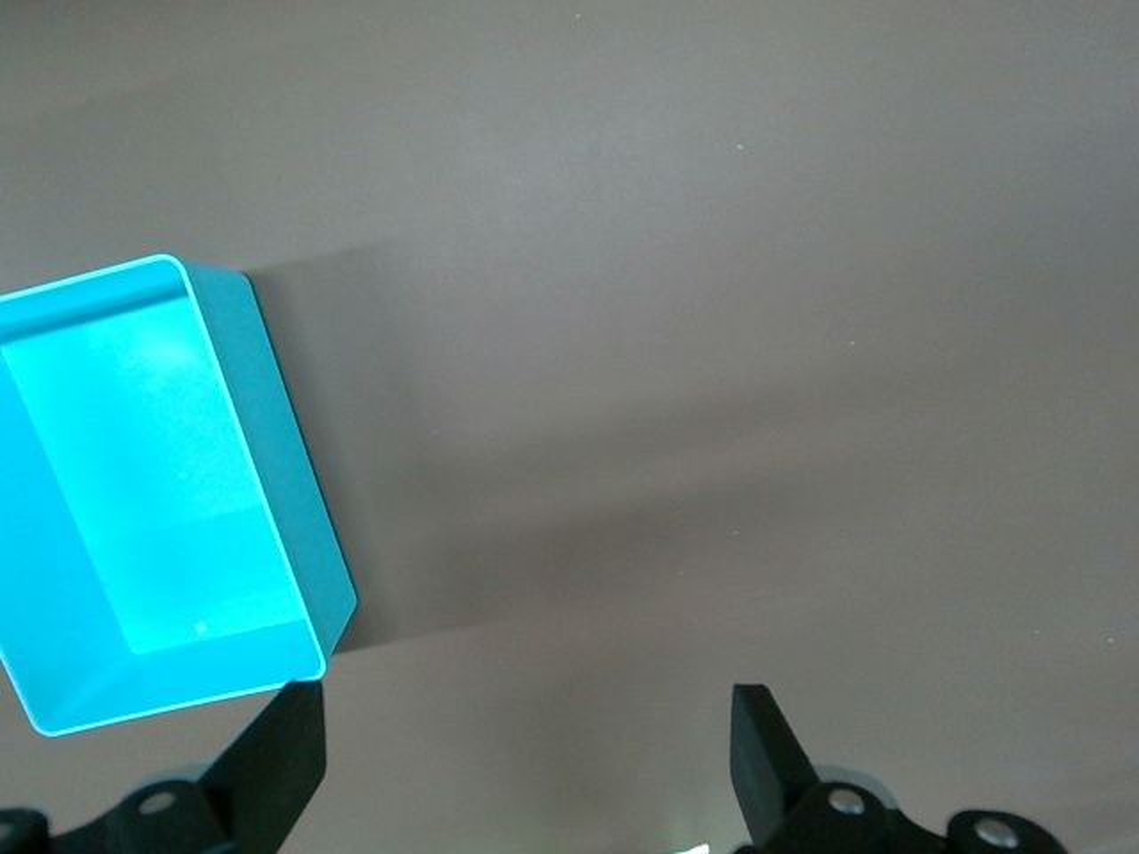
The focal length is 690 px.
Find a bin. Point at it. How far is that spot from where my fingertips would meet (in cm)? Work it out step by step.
Where the fingertips would meet: pixel (531, 695), depth ≈ 16.4 cm
Bin: pixel (292, 490), depth ≈ 53.1 cm
Ahead = object depth - fingertip depth = 53.1 - 16.4 = 36.7 cm
Right of the fingertips ≈ -20.8 cm
Down from the fingertips ≈ -1.9 cm
Distance = √(ahead² + right² + down²) = √(36.7² + (-20.8)² + (-1.9)²) = 42.2 cm
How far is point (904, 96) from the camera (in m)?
0.503
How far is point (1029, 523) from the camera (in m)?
0.574
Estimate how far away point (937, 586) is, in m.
0.589
